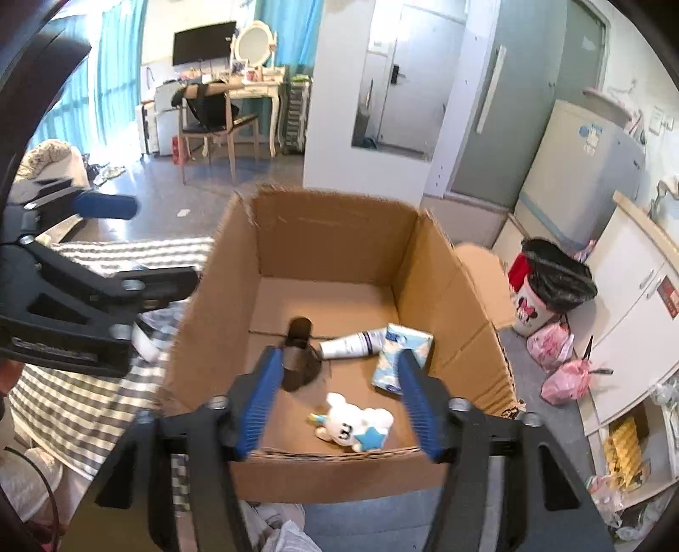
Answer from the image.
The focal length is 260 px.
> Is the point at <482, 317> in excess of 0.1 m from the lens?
Yes.
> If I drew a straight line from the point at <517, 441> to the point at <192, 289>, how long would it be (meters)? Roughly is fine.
approx 0.16 m
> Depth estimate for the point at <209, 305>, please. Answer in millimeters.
The point at <209, 305> sits about 200 mm away.
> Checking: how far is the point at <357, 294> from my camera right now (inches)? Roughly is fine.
Estimated at 16 in.
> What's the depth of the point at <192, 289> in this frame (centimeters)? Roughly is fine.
I'd say 12 cm.
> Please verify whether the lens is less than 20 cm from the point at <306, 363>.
No.
